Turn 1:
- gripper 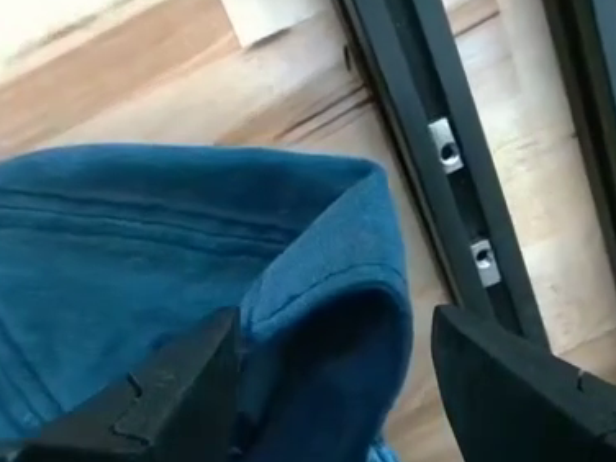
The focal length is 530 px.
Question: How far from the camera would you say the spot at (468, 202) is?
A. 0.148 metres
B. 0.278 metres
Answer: A. 0.148 metres

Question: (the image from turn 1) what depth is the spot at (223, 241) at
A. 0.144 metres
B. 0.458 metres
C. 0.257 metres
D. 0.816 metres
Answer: A. 0.144 metres

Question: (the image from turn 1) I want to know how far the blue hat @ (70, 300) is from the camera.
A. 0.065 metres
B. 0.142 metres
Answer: B. 0.142 metres

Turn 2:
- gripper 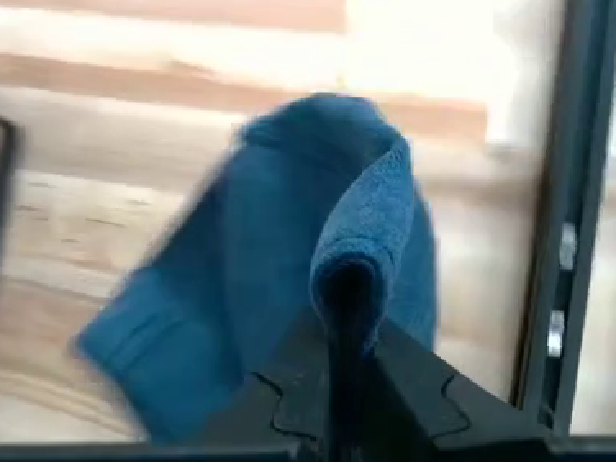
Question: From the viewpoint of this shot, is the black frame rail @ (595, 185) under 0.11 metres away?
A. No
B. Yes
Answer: A. No

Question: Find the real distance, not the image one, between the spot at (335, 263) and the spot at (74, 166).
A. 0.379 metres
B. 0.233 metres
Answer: B. 0.233 metres

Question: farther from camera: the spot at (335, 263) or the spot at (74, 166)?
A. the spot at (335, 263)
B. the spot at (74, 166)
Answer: B. the spot at (74, 166)

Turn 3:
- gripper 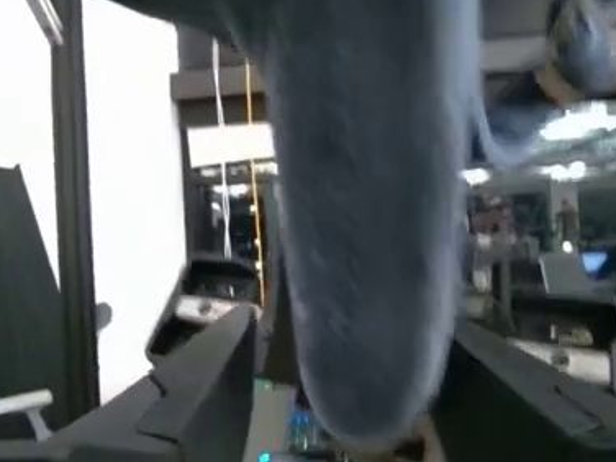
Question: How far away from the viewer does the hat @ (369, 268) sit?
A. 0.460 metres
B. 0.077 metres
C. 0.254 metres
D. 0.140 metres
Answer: B. 0.077 metres

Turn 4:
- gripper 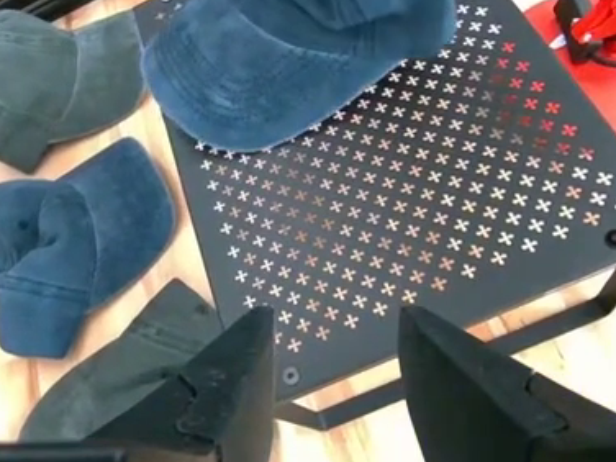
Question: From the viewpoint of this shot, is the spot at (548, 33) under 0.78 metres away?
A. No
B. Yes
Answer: B. Yes

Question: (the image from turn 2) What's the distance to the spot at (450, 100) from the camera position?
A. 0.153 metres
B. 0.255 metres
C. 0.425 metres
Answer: B. 0.255 metres

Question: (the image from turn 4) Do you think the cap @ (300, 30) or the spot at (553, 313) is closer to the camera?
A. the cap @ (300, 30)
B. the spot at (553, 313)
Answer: A. the cap @ (300, 30)

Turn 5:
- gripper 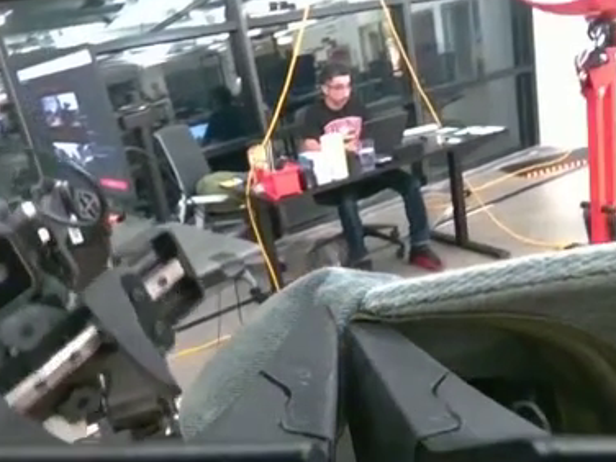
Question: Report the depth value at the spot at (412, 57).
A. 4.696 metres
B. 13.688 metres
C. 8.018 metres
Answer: A. 4.696 metres

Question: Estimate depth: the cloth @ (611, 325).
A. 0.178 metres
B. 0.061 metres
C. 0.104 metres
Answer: C. 0.104 metres

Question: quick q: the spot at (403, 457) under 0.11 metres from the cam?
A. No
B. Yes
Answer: B. Yes

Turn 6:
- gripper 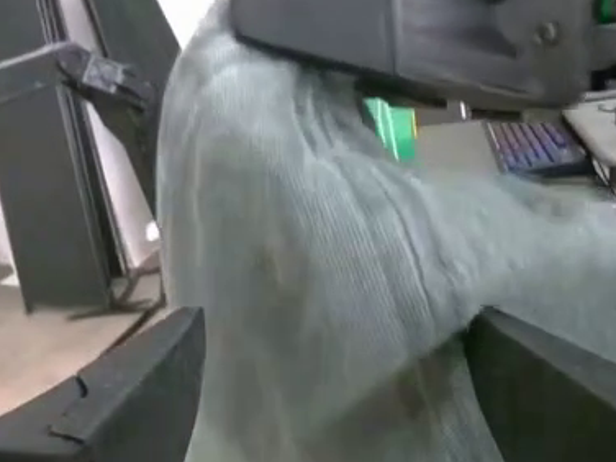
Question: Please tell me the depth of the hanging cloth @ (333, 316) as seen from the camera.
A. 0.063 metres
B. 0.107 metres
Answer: B. 0.107 metres

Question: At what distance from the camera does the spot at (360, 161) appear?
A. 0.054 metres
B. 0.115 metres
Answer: B. 0.115 metres

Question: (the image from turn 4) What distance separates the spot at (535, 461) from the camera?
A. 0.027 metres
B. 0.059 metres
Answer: B. 0.059 metres

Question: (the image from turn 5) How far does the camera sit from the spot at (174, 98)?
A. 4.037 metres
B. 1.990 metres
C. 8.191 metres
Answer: A. 4.037 metres

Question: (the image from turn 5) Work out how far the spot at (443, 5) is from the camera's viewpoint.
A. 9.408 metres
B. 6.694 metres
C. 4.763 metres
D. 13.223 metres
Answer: C. 4.763 metres

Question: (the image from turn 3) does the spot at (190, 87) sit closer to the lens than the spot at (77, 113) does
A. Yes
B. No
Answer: B. No

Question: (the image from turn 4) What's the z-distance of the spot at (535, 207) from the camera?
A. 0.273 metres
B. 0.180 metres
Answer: A. 0.273 metres

